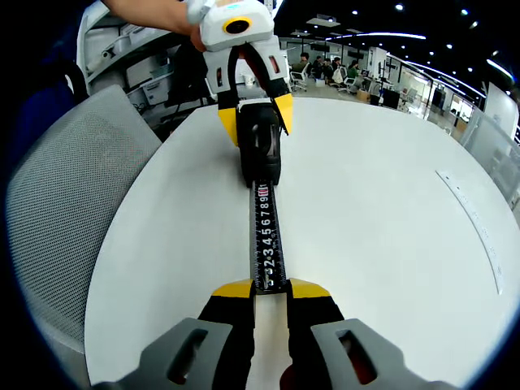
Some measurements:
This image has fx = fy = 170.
> For my lab report, what is the width of the black tape measure at column 268, row 253? Use m.
0.024 m
